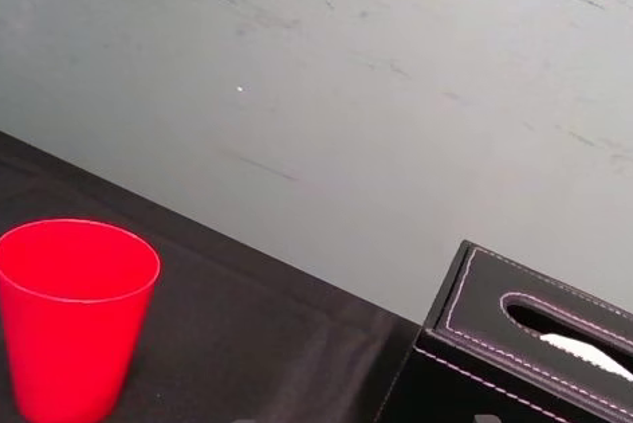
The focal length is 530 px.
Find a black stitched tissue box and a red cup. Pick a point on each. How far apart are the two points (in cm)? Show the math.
Black stitched tissue box: pixel (569, 419), depth ~ 21.7 cm
Red cup: pixel (74, 322), depth ~ 20.1 cm
Gap across the image ~ 20.1 cm
Depth gap = 21.7 - 20.1 = 1.6 cm
Total distance = sqrt(gap across the image**2 + depth gap**2) = sqrt(20.1**2 + 1.6**2) = 20.2 cm
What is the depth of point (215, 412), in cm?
27.8
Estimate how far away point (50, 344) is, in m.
0.205
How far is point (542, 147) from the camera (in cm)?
60.5
